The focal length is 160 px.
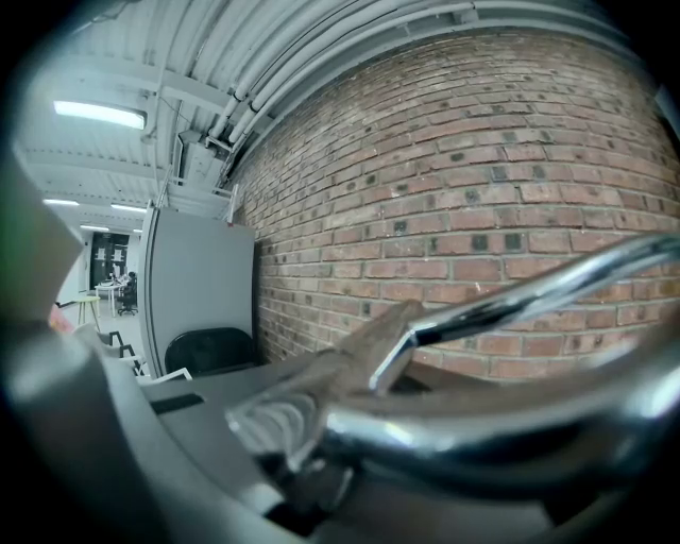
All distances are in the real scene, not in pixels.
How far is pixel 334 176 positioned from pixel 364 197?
19.0 centimetres

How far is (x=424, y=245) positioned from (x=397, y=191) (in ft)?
0.588

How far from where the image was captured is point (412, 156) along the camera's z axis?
0.397m

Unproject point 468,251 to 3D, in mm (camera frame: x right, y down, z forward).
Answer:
(288, -47, 319)

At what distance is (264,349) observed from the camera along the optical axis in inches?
33.40

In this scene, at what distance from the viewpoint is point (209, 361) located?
541 mm

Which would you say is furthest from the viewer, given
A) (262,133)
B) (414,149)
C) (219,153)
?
(219,153)

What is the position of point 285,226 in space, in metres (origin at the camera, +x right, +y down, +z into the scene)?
(-0.293, -0.222, 0.755)

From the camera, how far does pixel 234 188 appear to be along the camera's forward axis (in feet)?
3.706

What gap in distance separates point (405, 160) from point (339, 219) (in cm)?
28.6

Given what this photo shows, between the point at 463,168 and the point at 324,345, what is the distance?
0.710 m

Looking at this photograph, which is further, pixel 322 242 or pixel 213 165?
pixel 213 165

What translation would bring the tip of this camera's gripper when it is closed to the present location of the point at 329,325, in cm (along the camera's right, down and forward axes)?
(-4.4, 14.0, 44.5)

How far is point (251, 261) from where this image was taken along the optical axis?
0.794 metres

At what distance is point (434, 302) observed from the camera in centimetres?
36.1

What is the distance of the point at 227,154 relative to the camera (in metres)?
1.392

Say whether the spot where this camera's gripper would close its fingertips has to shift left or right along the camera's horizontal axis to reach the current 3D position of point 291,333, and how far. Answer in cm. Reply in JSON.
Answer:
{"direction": "left", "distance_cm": 23.2}

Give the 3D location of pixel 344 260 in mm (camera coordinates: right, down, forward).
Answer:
(2, -35, 527)

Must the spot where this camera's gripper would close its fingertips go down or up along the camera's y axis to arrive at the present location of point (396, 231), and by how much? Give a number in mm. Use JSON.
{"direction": "up", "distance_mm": 165}

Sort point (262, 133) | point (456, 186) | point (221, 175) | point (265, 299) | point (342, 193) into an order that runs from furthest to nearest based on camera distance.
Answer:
1. point (221, 175)
2. point (262, 133)
3. point (265, 299)
4. point (342, 193)
5. point (456, 186)

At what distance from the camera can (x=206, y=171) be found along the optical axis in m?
1.491

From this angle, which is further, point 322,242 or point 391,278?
point 322,242

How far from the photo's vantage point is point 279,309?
0.747 m

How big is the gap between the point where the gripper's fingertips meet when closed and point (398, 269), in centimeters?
35.3

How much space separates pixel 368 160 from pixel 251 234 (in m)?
0.684

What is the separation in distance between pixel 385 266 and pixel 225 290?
740mm

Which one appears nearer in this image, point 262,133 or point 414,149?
point 414,149
